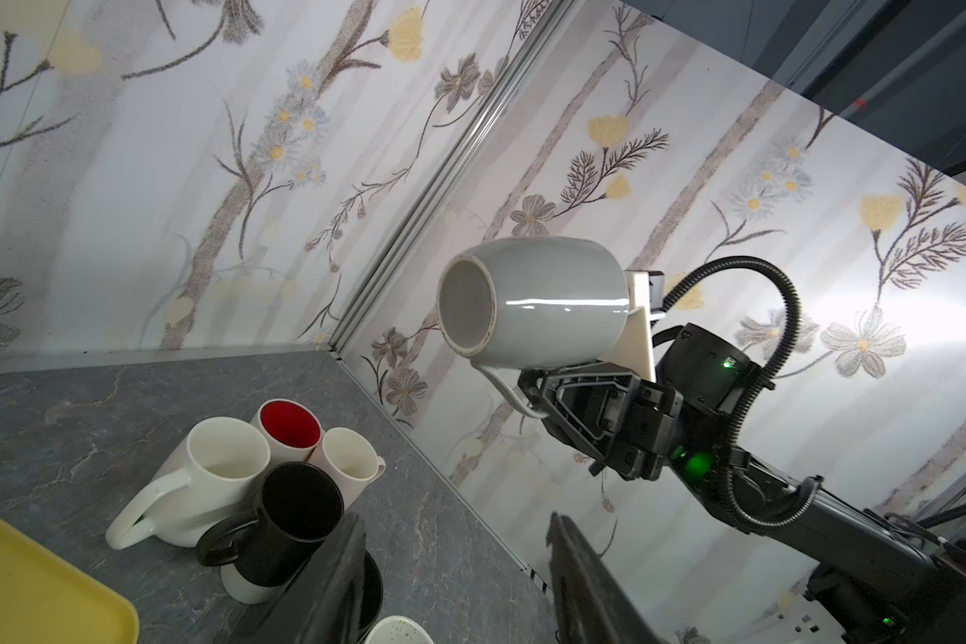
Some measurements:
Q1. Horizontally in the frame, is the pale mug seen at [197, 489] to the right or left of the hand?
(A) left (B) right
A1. (A) left

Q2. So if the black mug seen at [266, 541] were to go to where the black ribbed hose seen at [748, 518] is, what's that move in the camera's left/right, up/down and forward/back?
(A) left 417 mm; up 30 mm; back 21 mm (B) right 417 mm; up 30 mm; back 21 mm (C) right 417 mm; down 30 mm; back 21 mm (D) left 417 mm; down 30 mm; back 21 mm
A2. (B) right 417 mm; up 30 mm; back 21 mm

